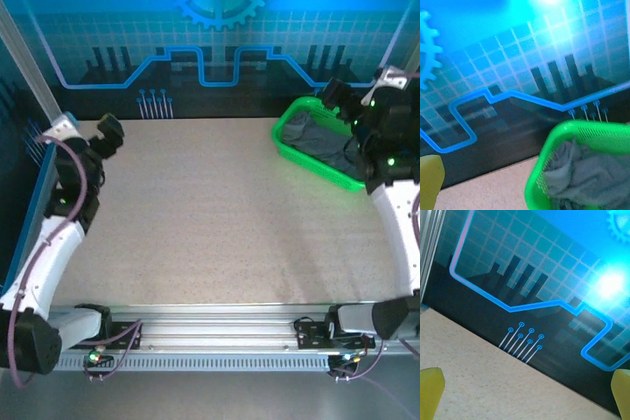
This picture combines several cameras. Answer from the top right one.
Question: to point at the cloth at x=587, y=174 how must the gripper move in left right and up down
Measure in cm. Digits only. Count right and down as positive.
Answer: +12.3, +31.4

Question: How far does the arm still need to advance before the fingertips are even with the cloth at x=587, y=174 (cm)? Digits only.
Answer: 26.6

